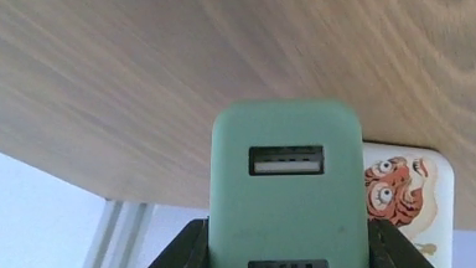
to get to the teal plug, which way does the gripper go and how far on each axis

0.0 in left, 0.7 in up, 0.4 in back

